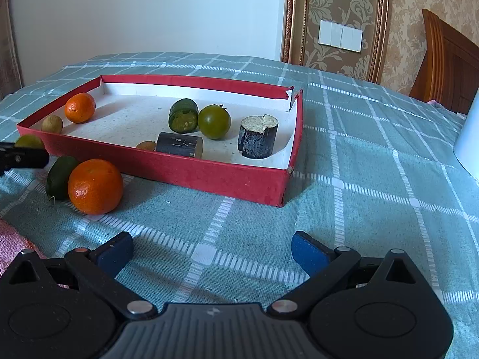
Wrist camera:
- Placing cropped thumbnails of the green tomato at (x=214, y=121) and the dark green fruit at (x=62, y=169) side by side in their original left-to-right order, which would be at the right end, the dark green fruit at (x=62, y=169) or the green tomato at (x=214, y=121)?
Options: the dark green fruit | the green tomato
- the green tomato
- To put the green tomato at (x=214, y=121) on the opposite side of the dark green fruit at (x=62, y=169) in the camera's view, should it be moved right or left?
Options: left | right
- left
